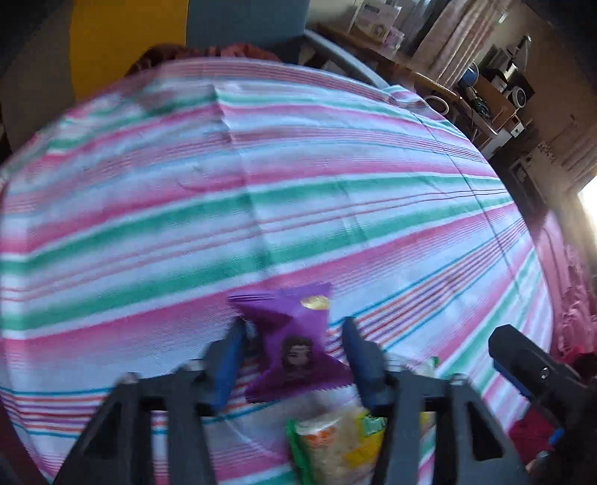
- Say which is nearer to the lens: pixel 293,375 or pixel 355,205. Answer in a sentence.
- Pixel 293,375 is closer to the camera.
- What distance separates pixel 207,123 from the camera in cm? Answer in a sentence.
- Pixel 207,123 sits about 17.2 centimeters away.
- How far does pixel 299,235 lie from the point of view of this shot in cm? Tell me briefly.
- Approximately 15.5 centimeters.
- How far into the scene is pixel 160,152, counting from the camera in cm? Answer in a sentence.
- Pixel 160,152 sits about 15.1 centimeters away.
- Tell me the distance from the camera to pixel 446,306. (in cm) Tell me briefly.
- 16.4 centimeters.
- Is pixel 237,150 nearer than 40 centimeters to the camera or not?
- yes
